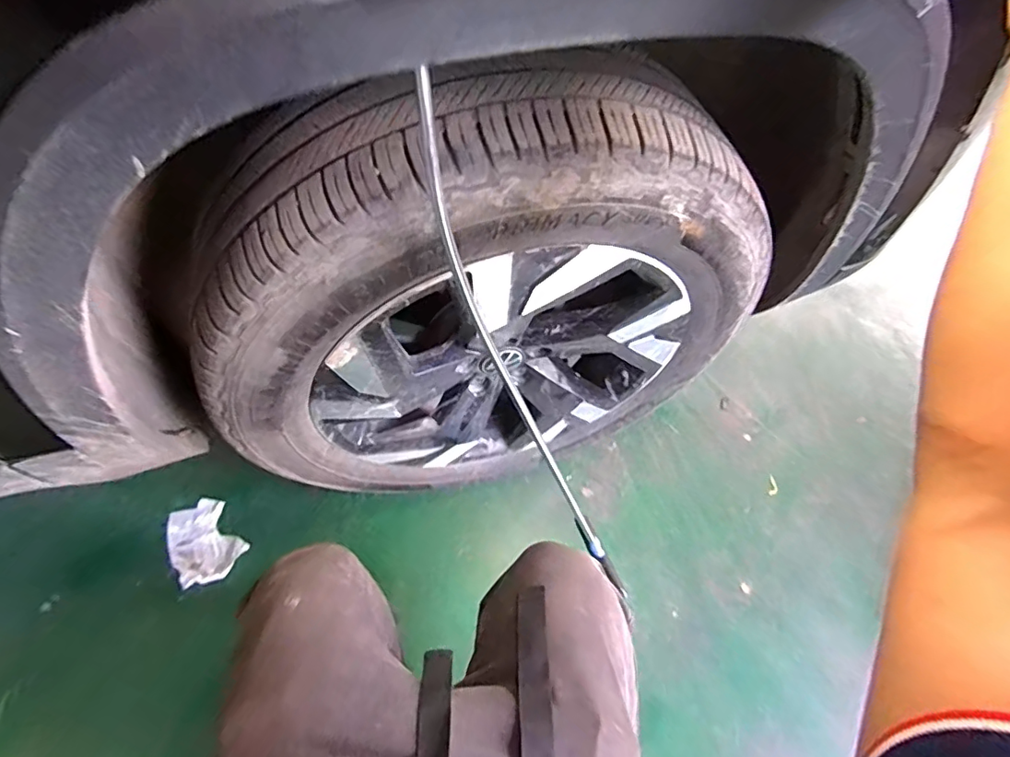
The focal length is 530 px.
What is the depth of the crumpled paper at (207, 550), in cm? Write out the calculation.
Edges: (187, 508), (221, 580)
Physical size ≈ 14.6 cm
Size in pixels = √((221 − 187)² + (580 − 508)²) = 80 px
Depth = focal length × physical size / size in pixels = 530 × 14.6 / 80 = 96.7 cm
